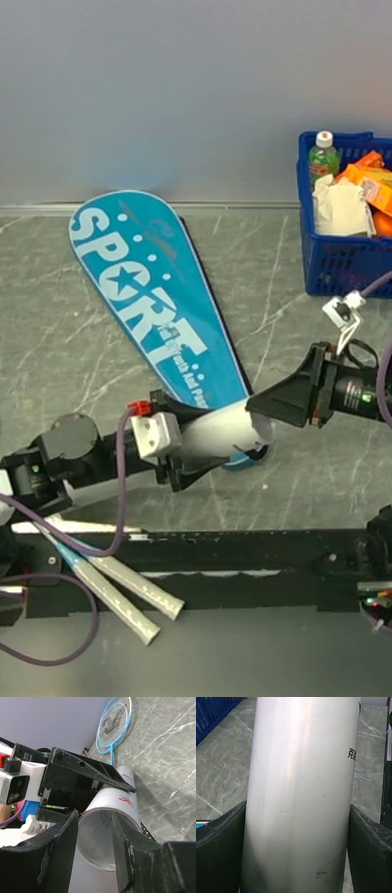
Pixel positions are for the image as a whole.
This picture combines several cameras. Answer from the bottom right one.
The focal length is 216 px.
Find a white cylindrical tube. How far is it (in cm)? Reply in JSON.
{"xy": [304, 758], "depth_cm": 10.1}
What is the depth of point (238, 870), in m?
0.12
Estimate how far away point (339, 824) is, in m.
0.11
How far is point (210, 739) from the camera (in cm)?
57.8
